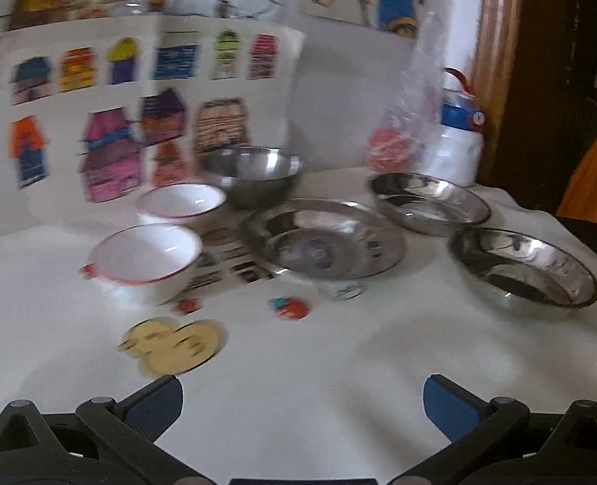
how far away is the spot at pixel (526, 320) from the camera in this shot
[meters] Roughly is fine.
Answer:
0.29
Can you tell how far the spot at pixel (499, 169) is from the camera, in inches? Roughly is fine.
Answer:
25
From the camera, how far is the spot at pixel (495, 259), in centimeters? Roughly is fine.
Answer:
37
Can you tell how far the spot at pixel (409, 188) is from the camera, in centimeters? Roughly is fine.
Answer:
50
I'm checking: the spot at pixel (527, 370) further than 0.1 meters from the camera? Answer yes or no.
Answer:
yes
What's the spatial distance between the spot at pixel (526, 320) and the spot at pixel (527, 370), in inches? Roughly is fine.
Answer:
3
